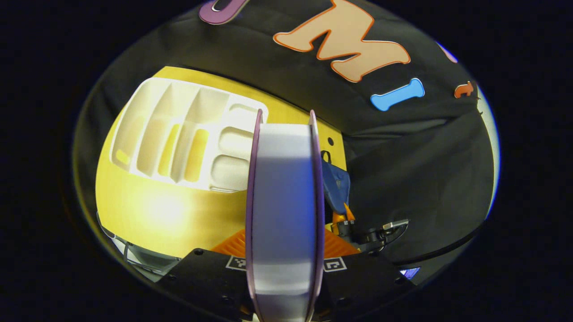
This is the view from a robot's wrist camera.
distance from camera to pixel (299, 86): 475 millimetres
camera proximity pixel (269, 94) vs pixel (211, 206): Pixel (211, 206)
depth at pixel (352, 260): 61 millimetres
